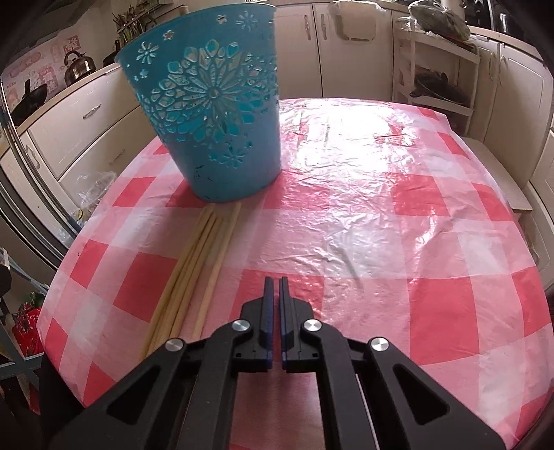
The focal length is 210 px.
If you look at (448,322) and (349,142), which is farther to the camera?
(349,142)

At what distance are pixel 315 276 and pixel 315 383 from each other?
0.221 ft

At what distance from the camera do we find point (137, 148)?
1080mm

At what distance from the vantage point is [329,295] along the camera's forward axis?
12.3cm

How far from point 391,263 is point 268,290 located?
84mm

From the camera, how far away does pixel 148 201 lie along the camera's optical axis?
0.708 feet

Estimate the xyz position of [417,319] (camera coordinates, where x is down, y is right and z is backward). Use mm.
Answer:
(53, 84, -100)

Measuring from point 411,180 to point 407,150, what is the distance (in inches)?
2.34

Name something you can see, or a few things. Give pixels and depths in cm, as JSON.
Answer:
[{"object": "checked tablecloth", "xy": [398, 222], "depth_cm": 14.8}]

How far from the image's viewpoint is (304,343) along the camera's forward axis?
2.97 inches

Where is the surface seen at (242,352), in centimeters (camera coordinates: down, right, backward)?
(4.6, -1.3, -7.0)

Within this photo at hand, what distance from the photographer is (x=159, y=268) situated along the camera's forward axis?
0.508ft

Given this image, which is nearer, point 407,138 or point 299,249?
point 299,249

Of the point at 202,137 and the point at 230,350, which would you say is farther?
the point at 202,137

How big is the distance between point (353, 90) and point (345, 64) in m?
0.154

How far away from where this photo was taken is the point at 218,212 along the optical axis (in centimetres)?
18.6

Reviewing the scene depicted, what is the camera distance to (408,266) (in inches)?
4.86

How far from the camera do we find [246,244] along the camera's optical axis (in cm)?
15.9
